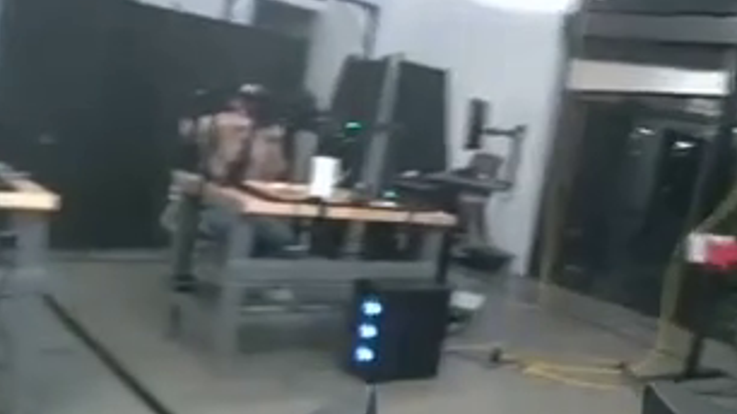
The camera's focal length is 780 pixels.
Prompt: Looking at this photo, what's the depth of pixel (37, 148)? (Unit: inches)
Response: 185.9

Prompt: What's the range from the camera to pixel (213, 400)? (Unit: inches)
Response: 136.2

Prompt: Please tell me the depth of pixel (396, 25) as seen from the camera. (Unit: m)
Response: 5.385

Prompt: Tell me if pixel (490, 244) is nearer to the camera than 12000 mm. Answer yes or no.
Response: Yes.

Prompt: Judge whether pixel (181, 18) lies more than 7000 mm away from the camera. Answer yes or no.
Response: No.

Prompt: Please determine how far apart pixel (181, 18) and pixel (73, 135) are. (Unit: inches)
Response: 37.9

